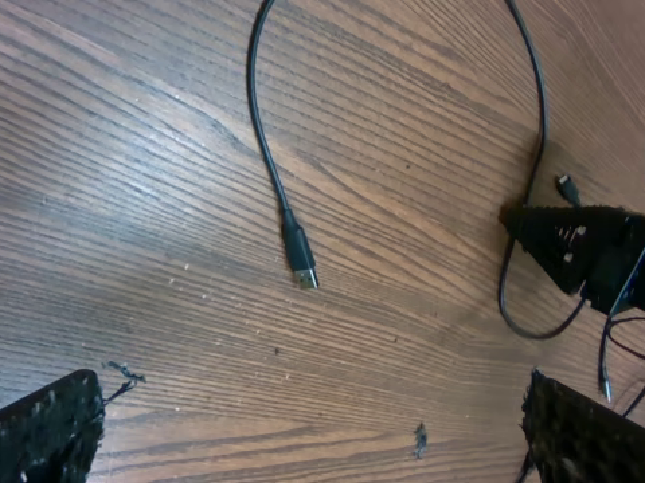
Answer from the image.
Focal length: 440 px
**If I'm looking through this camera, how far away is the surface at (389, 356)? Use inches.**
12.7 in

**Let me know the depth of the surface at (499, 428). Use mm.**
411 mm

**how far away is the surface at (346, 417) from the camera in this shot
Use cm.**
30.8 cm

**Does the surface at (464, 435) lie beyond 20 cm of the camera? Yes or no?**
Yes

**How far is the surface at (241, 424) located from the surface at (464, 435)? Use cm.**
22.0 cm

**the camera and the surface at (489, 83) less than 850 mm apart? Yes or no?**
Yes

